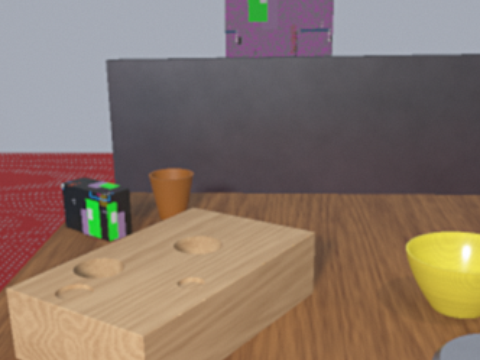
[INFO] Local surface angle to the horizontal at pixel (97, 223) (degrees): 90
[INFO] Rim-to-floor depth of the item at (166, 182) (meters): 0.046
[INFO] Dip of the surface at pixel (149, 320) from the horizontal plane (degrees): 0
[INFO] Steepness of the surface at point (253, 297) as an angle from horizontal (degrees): 90
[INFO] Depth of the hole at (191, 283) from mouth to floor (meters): 0.003
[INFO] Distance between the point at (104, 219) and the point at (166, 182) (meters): 0.082
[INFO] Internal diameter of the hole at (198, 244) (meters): 0.038
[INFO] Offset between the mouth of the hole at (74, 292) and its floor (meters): 0.003
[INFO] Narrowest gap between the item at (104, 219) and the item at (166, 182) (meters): 0.043
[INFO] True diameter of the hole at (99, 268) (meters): 0.037
